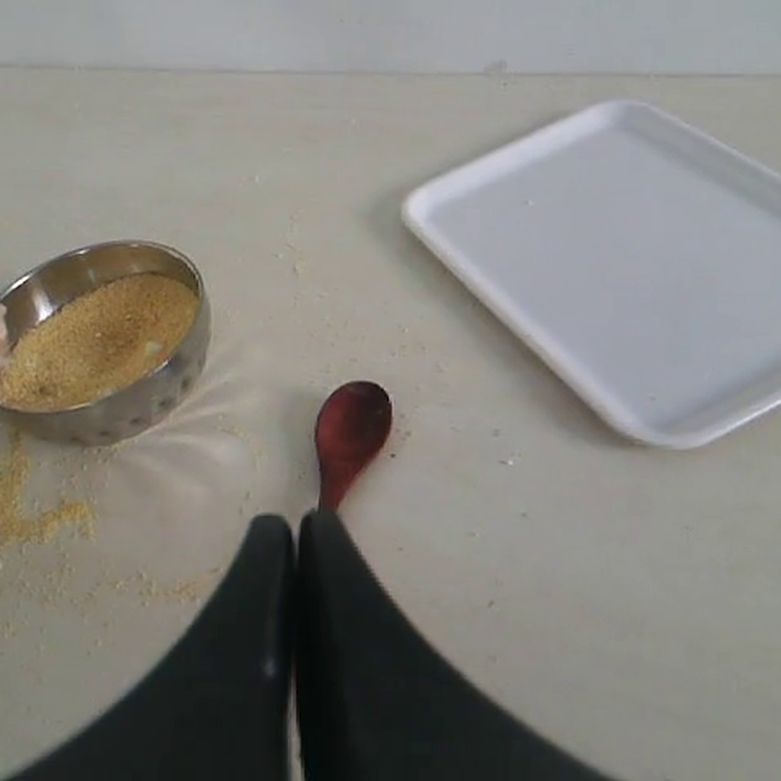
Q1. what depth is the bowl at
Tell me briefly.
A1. Close to 41.0 centimetres.

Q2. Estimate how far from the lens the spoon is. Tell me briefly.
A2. Close to 42.6 centimetres.

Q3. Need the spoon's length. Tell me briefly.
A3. Somewhere around 5.9 centimetres.

